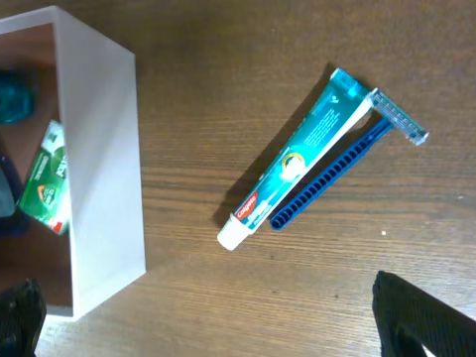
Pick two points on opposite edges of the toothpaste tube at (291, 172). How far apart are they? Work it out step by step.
True span ≈ 12.9 cm
Endpoints: (247, 235), (357, 82)
Apparent span = √((357 − 247)² + (235 − 82)²) = 188 px
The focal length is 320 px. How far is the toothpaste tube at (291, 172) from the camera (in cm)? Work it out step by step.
Distance from the camera = focal length × true span / apparent span = 320 × 12.9 / 188 = 22.0 cm
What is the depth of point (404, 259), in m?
0.22
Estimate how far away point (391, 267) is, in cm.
22.2
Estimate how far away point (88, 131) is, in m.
0.21
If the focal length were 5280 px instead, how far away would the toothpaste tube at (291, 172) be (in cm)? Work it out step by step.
Distance from the camera = focal length × true span / apparent span = 5280 × 12.9 / 188 = 362.3 cm
